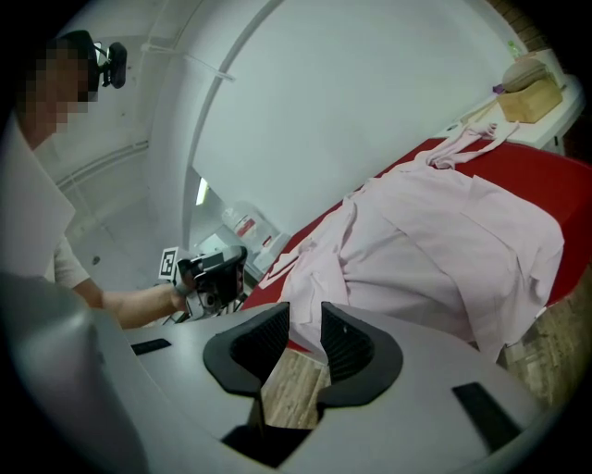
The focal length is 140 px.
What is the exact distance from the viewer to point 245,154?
962 millimetres

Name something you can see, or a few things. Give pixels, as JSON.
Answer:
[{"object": "garment", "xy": [445, 240]}]

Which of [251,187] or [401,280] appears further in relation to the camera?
[251,187]

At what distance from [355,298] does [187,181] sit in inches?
81.64

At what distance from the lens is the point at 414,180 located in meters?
0.32

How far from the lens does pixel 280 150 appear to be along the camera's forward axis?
0.85 meters

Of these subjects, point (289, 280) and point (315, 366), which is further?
point (315, 366)

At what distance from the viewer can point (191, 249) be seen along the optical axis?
351.8cm

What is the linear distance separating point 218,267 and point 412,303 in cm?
29.4

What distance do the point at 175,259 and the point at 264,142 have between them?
96.0 centimetres

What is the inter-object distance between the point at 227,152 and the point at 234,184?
294 mm

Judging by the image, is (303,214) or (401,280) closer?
(401,280)

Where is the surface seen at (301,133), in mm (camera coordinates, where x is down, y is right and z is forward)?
(-630, -3, 748)

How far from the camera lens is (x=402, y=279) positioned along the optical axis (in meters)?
0.17

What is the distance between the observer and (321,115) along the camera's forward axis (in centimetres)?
64.7

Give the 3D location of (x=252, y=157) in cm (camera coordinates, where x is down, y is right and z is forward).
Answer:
(-60.1, -38.0, 95.9)

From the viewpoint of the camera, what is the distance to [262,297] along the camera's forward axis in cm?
56.7

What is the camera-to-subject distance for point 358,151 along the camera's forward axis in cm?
69.0
